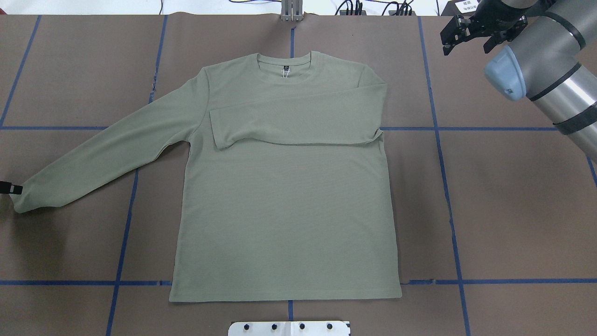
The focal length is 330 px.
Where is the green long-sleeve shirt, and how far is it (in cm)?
(283, 187), 83.5 cm
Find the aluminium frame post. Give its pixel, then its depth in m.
(291, 10), 0.994 m
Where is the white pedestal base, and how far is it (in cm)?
(236, 328), 71.0 cm
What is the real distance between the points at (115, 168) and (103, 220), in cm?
13.7
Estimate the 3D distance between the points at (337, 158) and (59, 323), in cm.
74.2
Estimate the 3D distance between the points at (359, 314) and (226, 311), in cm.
29.8
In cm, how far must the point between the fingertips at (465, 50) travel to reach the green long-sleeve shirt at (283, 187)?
52.4
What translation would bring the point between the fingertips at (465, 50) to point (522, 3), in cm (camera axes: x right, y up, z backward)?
0.0, 0.9, 18.4
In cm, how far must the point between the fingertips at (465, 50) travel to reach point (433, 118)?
22.6
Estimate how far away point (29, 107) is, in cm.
90.5
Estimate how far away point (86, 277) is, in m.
0.754
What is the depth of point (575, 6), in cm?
43.9
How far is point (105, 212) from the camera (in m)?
0.810
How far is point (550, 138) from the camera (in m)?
0.897
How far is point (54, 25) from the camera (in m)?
1.023
